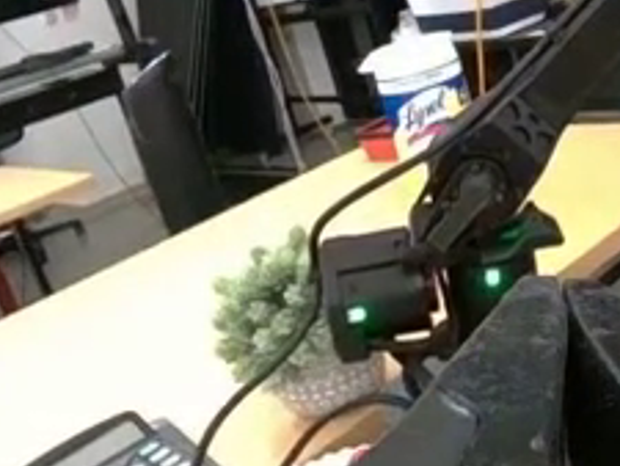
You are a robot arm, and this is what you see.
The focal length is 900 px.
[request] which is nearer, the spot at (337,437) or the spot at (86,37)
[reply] the spot at (337,437)
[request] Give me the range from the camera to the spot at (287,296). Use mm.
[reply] 692 mm
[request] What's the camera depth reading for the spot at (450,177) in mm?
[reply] 510 mm
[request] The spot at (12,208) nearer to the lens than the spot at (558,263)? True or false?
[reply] false
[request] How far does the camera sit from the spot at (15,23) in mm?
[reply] 3231 mm
